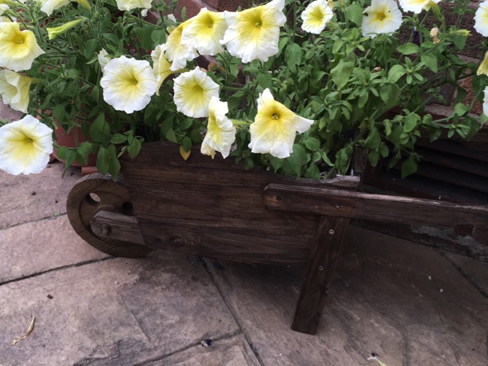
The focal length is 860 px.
1. Which is more close to camera, the wooden wheel at pixel x=96, y=202 or the petunia bloom at pixel x=275, y=127?
petunia bloom
2. Tell me how wide the wooden plank at pixel x=319, y=274 is. (in millimeters) Leave out the unit.
30
3. For a two-finger grasp, how wide is the petunia bloom at pixel x=275, y=127 (millimeters)? Leave out the unit.
77
4. What is the real-world size of the wooden wheel at pixel x=96, y=202 at its longest (millimeters)? Leave out the unit.
127
